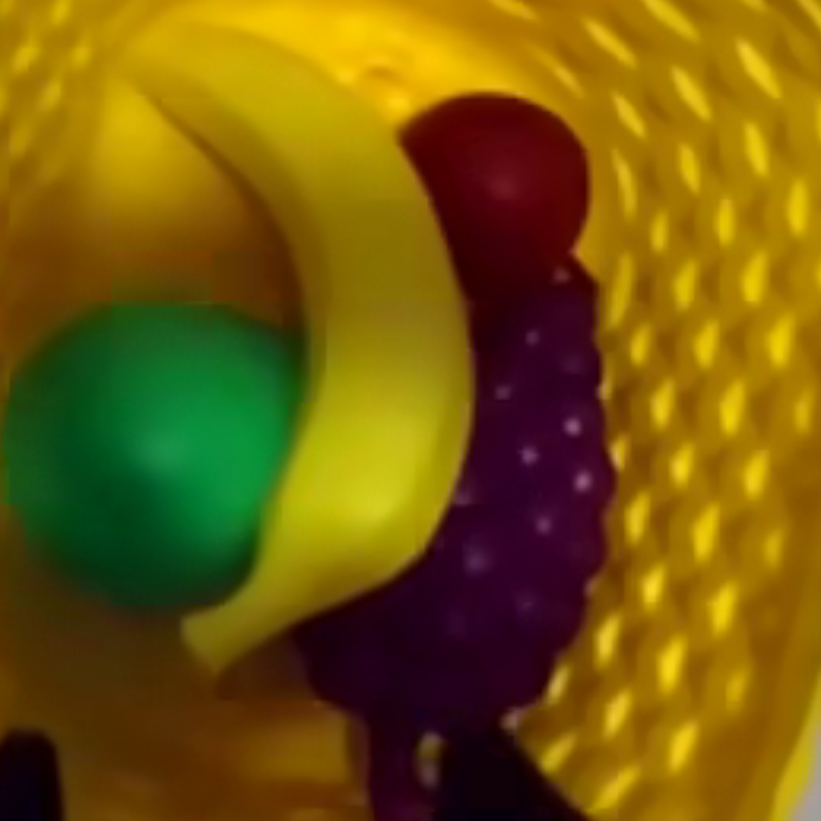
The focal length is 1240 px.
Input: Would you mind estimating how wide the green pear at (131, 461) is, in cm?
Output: About 5.6 centimeters across.
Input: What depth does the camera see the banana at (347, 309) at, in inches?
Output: I'd estimate 8.9 inches.
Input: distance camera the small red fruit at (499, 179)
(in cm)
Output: It's about 25.2 centimeters away.
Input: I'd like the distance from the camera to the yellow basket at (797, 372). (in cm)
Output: Estimated at 23.6 centimeters.
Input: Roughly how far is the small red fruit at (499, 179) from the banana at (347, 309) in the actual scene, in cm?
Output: Estimated: 5.3 centimeters.
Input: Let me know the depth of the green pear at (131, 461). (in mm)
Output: The green pear at (131, 461) sits about 222 millimeters away.
